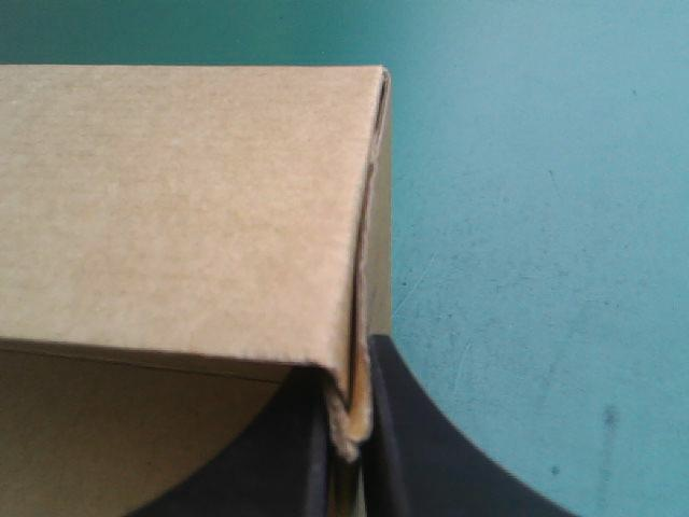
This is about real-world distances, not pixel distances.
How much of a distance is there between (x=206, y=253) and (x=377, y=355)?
0.04 meters

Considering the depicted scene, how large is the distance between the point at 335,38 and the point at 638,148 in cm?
23.0

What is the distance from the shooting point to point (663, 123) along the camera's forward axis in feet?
1.11

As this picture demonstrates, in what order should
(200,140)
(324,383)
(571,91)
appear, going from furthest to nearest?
1. (571,91)
2. (200,140)
3. (324,383)

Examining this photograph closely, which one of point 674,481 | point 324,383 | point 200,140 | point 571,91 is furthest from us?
point 571,91

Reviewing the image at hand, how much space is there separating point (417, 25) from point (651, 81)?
0.17m

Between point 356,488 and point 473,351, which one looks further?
point 473,351

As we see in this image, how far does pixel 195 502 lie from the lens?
0.06 meters

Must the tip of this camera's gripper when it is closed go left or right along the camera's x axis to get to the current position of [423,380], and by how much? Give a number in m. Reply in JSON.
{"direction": "right", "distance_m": 0.040}

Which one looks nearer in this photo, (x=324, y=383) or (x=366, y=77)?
(x=324, y=383)

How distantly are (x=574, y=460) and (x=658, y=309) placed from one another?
92mm

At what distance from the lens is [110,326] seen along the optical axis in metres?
0.09

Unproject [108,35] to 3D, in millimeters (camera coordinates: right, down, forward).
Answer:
(-199, -168, 454)

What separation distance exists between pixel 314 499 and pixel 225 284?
0.137 ft

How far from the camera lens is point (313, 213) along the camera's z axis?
0.10m

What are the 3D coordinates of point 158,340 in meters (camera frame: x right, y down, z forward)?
(-0.030, 0.017, 0.087)

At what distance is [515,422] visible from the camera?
259 millimetres

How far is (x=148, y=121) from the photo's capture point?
13.4cm

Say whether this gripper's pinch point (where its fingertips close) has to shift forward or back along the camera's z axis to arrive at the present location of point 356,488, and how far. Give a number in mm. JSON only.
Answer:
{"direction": "back", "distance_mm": 23}

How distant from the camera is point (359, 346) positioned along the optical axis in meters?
0.10

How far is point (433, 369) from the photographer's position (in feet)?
0.91

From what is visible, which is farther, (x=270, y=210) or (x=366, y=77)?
(x=366, y=77)

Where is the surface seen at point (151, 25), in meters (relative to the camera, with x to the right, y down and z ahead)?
(-0.162, -0.176, 0.453)

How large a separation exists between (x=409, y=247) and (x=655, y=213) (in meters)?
0.14

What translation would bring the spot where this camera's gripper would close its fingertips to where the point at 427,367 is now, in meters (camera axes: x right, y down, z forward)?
(0.043, 0.038, 0.156)

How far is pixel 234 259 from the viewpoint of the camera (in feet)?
0.32

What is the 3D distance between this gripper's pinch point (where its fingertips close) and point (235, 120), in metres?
0.07
